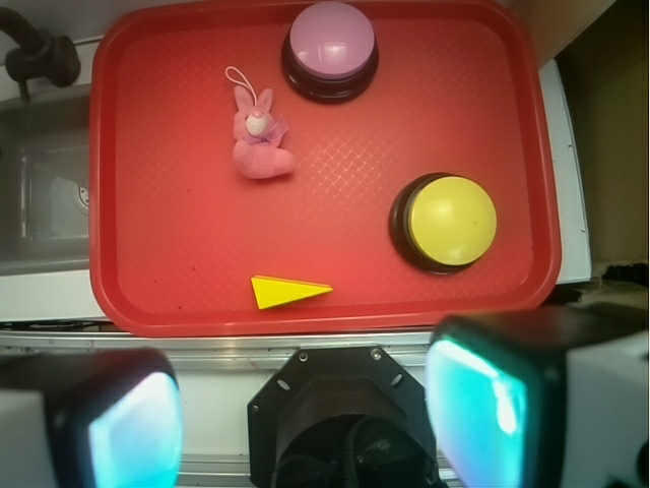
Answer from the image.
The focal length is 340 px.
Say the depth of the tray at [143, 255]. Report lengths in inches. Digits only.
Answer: 11.8
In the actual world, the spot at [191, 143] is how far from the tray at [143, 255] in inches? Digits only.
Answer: 4.4
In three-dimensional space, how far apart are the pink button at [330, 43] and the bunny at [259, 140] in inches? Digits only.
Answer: 4.1
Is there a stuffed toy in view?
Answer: Yes, there is a small plush toy on the tray.
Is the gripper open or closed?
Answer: Open
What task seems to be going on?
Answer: Handling small objects on a tray
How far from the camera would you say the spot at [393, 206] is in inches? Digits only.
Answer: 11.8
